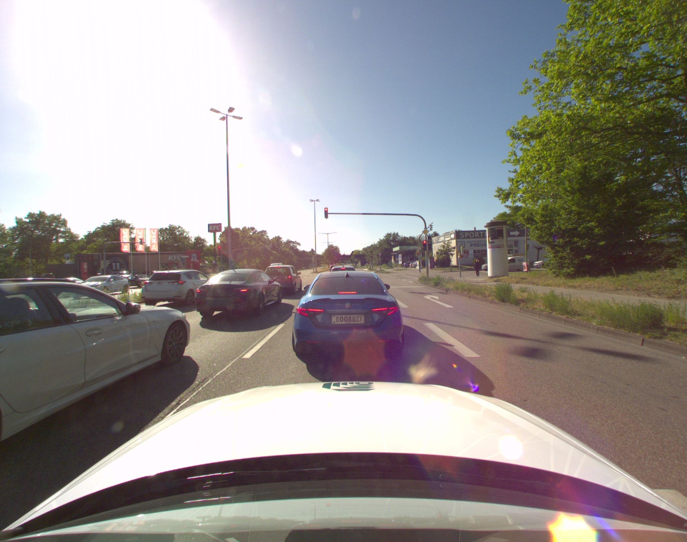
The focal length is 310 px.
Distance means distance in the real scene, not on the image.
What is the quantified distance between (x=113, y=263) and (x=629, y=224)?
80979 millimetres

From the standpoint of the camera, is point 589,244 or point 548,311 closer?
point 548,311

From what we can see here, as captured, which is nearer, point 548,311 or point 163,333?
point 163,333

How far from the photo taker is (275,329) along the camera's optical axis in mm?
7466

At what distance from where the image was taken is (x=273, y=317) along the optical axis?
926 centimetres

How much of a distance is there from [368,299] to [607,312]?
5.61 metres

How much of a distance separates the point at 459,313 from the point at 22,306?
952 centimetres

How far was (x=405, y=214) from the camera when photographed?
2463cm

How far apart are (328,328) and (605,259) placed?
14.7 meters

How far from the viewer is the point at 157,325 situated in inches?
177

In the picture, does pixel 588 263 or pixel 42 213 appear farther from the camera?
pixel 42 213

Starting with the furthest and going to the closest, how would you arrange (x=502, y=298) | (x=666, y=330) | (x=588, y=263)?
(x=588, y=263)
(x=502, y=298)
(x=666, y=330)

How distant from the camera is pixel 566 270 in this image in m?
15.2

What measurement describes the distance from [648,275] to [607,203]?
3039 mm

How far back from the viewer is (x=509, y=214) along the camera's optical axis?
79.2 metres

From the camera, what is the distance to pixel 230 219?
85.2ft

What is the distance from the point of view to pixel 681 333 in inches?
218

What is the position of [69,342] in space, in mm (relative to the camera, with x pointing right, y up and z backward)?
(-2706, -695, -3090)

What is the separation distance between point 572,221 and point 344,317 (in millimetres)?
14993

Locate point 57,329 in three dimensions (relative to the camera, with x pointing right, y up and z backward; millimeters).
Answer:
(-2762, -553, -3021)

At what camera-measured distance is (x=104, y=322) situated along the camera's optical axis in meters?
3.58

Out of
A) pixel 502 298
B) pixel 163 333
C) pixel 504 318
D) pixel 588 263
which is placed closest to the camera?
pixel 163 333

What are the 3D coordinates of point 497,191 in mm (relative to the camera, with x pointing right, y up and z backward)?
(12451, 6372, -25138)
